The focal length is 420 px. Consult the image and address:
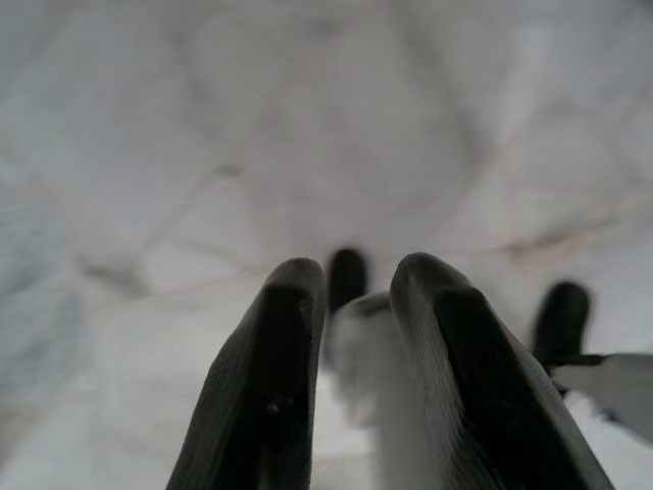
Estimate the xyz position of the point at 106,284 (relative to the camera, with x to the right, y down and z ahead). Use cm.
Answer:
(-37.3, 6.6, 69.1)

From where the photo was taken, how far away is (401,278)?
0.315ft

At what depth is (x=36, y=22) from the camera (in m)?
0.76

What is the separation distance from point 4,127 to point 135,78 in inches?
10.21

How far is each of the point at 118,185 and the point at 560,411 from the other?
31.49 inches

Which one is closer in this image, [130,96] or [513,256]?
[513,256]

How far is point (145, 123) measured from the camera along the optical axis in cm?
75.0

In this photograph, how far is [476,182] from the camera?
2.178ft

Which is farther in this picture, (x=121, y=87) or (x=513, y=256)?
(x=121, y=87)

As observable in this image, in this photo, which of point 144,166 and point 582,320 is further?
point 144,166

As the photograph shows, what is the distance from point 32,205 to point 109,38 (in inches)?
13.25

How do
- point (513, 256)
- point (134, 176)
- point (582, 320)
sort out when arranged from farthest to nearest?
point (134, 176) > point (513, 256) > point (582, 320)

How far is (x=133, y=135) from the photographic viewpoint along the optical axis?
0.75m

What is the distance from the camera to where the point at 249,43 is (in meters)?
0.74

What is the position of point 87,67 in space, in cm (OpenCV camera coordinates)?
(-44.7, -32.6, 75.9)

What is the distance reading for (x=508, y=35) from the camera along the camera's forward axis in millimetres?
700

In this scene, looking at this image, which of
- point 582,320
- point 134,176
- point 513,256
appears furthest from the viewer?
point 134,176

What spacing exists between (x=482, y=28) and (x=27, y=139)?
0.84 m

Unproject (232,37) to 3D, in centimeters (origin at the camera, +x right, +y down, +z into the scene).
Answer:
(-17.7, -37.6, 74.8)

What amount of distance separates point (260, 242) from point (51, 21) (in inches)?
22.76

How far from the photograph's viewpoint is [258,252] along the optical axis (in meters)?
0.67

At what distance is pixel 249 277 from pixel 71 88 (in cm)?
49.6

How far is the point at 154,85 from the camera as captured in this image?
753mm
